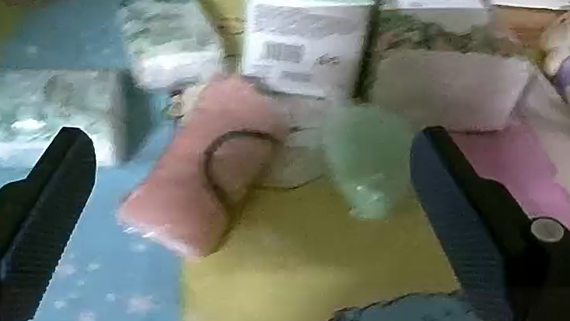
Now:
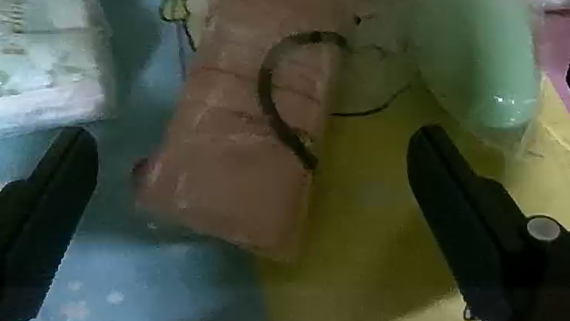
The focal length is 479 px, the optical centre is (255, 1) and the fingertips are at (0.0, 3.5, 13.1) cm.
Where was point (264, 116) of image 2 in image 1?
[203, 176]
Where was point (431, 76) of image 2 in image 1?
[334, 171]
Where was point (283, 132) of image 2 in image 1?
[212, 185]
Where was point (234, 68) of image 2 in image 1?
[192, 146]
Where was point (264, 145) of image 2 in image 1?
[198, 191]
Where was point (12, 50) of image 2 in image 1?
[62, 115]
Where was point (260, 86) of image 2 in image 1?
[204, 158]
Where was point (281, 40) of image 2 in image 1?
[226, 133]
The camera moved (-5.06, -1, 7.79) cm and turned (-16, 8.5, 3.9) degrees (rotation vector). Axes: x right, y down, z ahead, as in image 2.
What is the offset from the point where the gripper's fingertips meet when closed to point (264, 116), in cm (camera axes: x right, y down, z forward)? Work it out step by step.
Same point in image 1: (203, 176)
Lens distortion: small
Corrected for the turn = (203, 176) rotated by (16, -8.5, -3.9) degrees = (142, 43)
Shift in x = 142 − 264 = -122 px
Pixels from centre = 142 − 255 = -113 px
Depth = (focal length × move right − pixels from centre × move ahead) / shift = (479 × (-5.06) − (-113) × 7.79) / (-122) = (-2423.74 − (-880.27)) / (-122) = -1543.47 / (-122) = 12.7 cm
Right of the camera = (x − centre x) × depth / focal length = (264 − 255) × 12.7 / 479 = 0.2 cm
Down from the camera = (y − centre y) × depth / focal length = (116 − 1) × 12.7 / 479 = 3.0 cm
Offset = (right, down, depth) − fingertips = (0.2, 3.0, 12.7) − (0.0, 3.5, 13.1) = (0.2, -0.5, -0.4) cm
Would closing now pinch that exact spot? yes
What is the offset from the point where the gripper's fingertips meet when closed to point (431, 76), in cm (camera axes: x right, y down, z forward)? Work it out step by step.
Same point in image 1: (334, 171)
Lens distortion: small
Corrected for the turn = (334, 171) rotated by (16, -8.5, -3.9) degrees = (266, 26)
Shift in x = 266 − 431 = -165 px
Pixels from centre = 266 − 255 = 11 px
Depth = (focal length × move right − pixels from centre × move ahead) / shift = (479 × (-5.06) − 11 × 7.79) / (-165) = (-2423.74 − 85.69) / (-165) = -2509.43 / (-165) = 15.2 cm
Right of the camera ≈ 5.9 cm
Down from the camera ≈ 2.5 cm
Offset = (right, down, depth) − fingertips = (5.9, 2.5, 15.2) − (0.0, 3.5, 13.1) = (5.9, -1.0, 2.1) cm
Would closing now pinch that exact spot? no
